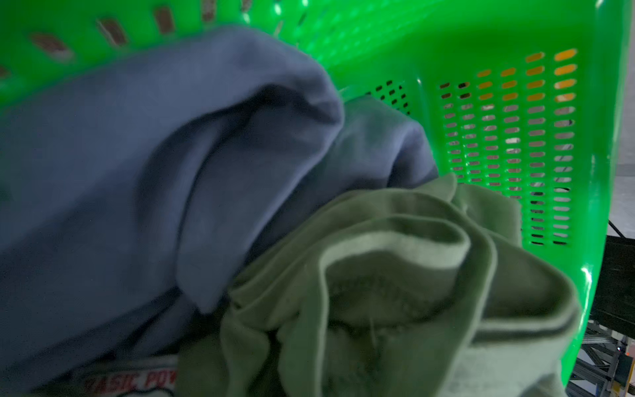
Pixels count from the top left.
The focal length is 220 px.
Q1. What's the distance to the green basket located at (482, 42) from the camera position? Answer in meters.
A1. 0.138 m

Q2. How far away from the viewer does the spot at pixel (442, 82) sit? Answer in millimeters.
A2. 163 mm

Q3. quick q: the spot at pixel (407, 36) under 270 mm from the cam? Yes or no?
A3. yes

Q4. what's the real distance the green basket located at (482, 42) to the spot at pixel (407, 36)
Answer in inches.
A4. 1.8 in

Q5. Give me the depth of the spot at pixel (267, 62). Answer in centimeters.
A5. 6.2 cm

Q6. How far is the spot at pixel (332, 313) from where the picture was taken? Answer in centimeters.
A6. 7.6 cm

